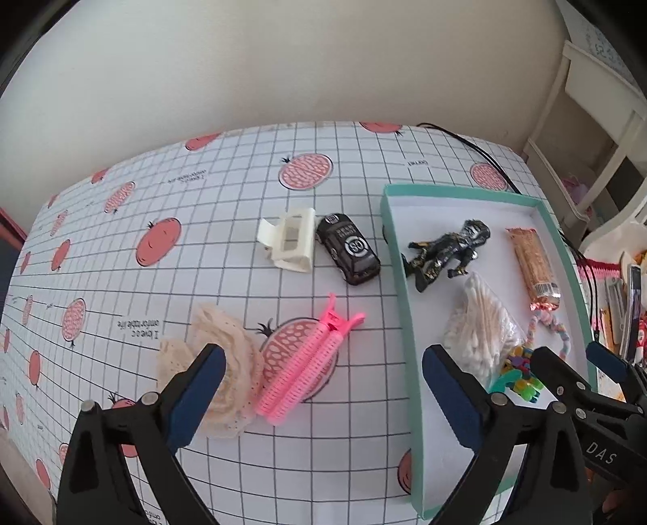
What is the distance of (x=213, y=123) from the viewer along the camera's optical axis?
0.359 m

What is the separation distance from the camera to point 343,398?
0.547 ft

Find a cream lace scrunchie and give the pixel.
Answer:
(242, 369)

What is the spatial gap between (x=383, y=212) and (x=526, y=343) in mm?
186

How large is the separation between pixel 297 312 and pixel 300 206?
0.110 m

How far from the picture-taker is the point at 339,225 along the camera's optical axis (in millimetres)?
205

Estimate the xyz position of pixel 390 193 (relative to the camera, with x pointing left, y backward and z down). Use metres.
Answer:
(-0.065, -0.221, -0.079)

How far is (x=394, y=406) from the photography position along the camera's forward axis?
162 millimetres

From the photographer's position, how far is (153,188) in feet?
0.923

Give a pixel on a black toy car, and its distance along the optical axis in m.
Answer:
(350, 255), 0.188 m

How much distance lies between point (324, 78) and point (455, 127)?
255 mm

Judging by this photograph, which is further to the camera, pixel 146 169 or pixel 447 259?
pixel 146 169

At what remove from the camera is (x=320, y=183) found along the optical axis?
25.8 cm

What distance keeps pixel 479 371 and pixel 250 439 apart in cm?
17.5

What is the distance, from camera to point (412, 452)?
14.0 cm

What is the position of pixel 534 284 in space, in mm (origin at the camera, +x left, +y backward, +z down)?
(-202, -172, 8)

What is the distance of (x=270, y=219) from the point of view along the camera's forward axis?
9.41 inches

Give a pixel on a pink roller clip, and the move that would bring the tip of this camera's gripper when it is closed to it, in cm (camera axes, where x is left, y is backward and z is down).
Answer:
(311,364), offset (0.7, -2.8, 2.3)

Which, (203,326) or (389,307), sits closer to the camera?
(203,326)

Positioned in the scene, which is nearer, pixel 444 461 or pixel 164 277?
pixel 444 461
